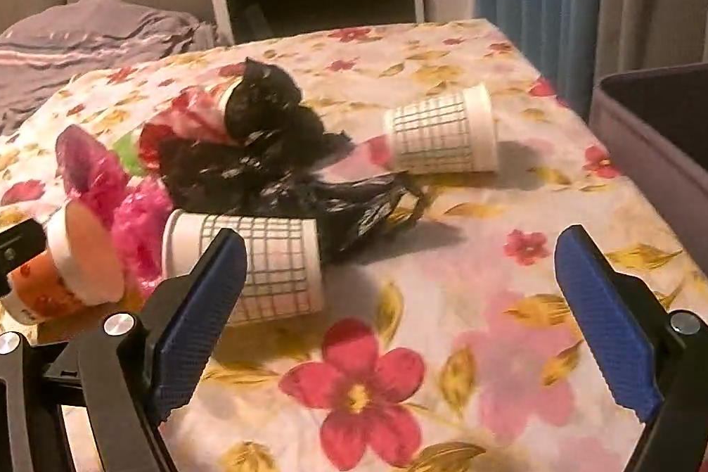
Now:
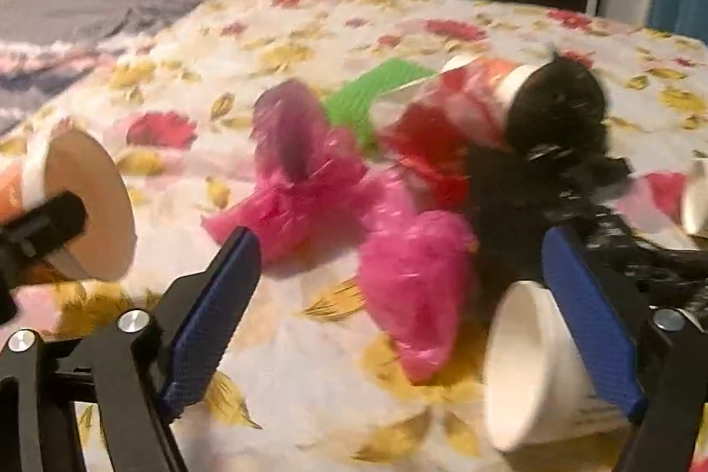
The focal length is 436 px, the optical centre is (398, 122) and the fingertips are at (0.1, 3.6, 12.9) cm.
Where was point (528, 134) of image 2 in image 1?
[241, 127]
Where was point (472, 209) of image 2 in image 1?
[189, 185]
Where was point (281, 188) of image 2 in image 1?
[74, 198]
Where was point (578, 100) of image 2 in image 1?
[269, 92]
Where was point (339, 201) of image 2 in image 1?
[112, 201]
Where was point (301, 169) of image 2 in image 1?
[85, 184]
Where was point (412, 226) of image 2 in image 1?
[134, 197]
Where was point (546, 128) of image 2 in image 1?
[251, 120]
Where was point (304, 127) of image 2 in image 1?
[83, 156]
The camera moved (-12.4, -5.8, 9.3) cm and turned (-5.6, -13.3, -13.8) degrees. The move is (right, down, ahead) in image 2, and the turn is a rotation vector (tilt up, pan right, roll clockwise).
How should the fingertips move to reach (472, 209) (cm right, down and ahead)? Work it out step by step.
Same point in image 1: (189, 185)
Lens distortion: too large to triangulate
Depth ≈ 19.7 cm
Right of the camera ≈ 3.4 cm
Down from the camera ≈ 4.1 cm
Offset = (right, down, depth) − fingertips = (3.4, 4.1, 19.7) − (0.1, 3.6, 12.9) = (3.3, 0.5, 6.8) cm
Between the fingers? no
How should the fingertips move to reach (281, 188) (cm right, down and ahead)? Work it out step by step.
Same point in image 1: (74, 198)
Lens distortion: significant, but it mostly cancels in the depth
Without the rotation = (74, 198) rotated by (5.6, 13.3, 13.8) degrees = (208, 90)
Shift in y = 90 − 188 = -98 px
Pixels from centre = 90 − 122 = -32 px
Depth = (focal length × move down − pixels from centre × move ahead) / shift = (436 × (-5.8) − (-32) × 9.3) / (-98) = (-2528.8 − (-297.6)) / (-98) = -2231.2 / (-98) = 22.8 cm
Right of the camera ≈ -6.3 cm
Down from the camera ≈ 3.6 cm
Offset = (right, down, depth) − fingertips = (-6.3, 3.6, 22.8) − (0.1, 3.6, 12.9) = (-6.4, 0.0, 9.9) cm
Between the fingers? no
